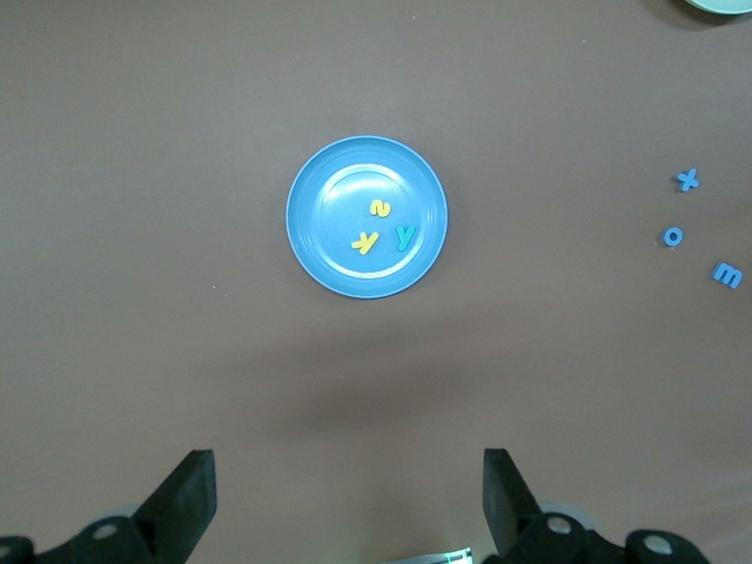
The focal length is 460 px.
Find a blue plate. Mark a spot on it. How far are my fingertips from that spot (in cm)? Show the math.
Where the fingertips would meet: at (351, 459), depth ~ 16.4 cm
Blue plate: at (327, 234), depth ~ 57.5 cm
Forward = object depth - fingertip depth = 57.5 - 16.4 = 41.1 cm
Right of the fingertips ~ -5.6 cm
Down from the fingertips ~ -12.9 cm
Straight-line distance = sqrt(forward**2 + right**2 + down**2) = sqrt(41.1**2 + (-5.6)**2 + (-12.9)**2) = 43.4 cm
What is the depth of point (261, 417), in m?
0.613
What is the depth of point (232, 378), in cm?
60.3
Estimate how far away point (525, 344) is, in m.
0.616
